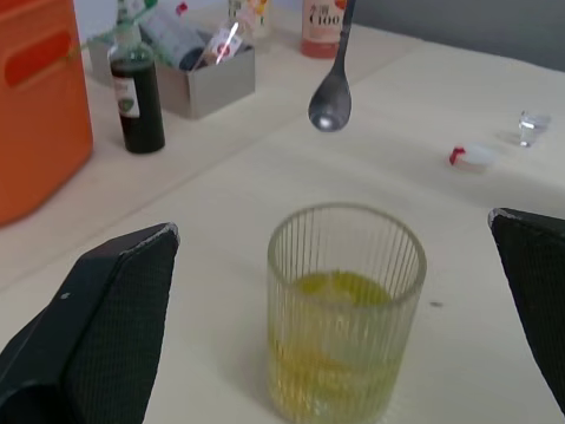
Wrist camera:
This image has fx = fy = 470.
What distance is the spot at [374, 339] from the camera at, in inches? Roughly 7.6 inches from the viewpoint.
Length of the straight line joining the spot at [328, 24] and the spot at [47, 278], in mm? Around 480 millimetres, point to point.
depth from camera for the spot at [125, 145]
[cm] 43.9 centimetres.
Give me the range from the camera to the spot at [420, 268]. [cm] Roughly 19.5 centimetres.
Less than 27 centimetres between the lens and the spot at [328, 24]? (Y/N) N
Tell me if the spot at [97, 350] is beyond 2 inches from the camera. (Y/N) Y
